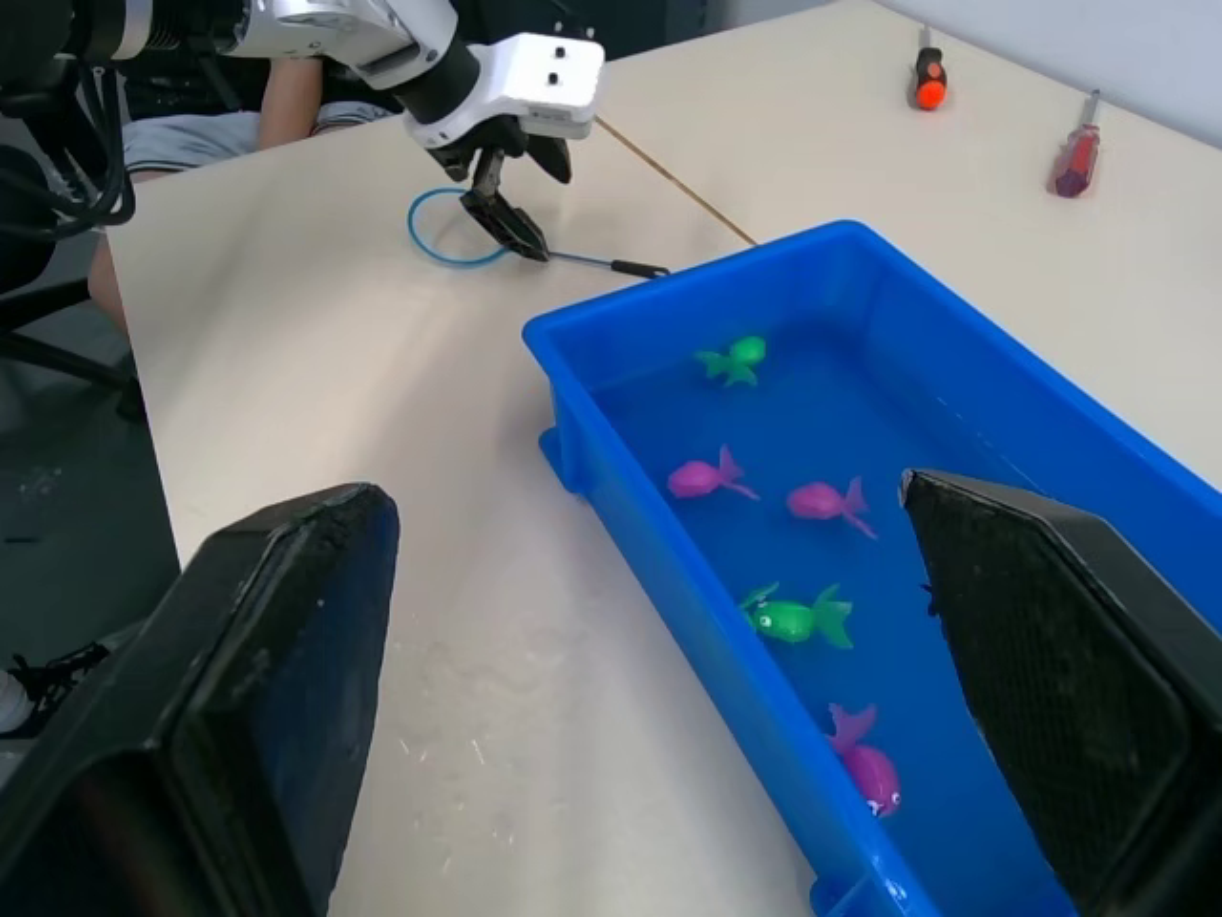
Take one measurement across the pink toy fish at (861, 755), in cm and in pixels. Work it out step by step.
True size ≈ 3.8 cm
Edges: (848, 714), (882, 816)
Size in pixels = √((882 − 848)² + (816 − 714)²) = 108 px
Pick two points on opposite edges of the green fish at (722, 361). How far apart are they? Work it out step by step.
True size ≈ 3.4 cm
Edges: (699, 361), (762, 361)
Size in pixels = 762 − 699 = 63 px
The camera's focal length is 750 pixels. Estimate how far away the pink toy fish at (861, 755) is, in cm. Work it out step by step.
Distance from the camera = focal length × true size ÷ size in pixels = 750 × 3.8 ÷ 108 = 26.4 cm
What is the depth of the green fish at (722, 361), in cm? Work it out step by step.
Distance from the camera = focal length × true size ÷ size in pixels = 750 × 3.4 ÷ 63 = 40.5 cm
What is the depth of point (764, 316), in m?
0.399
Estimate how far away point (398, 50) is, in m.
0.371
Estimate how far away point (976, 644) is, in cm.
8.1
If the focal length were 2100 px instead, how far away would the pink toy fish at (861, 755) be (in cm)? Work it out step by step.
Distance from the camera = focal length × true size ÷ size in pixels = 2100 × 3.8 ÷ 108 = 73.9 cm
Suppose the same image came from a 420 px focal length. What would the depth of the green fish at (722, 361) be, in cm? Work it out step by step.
Distance from the camera = focal length × true size ÷ size in pixels = 420 × 3.4 ÷ 63 = 22.7 cm
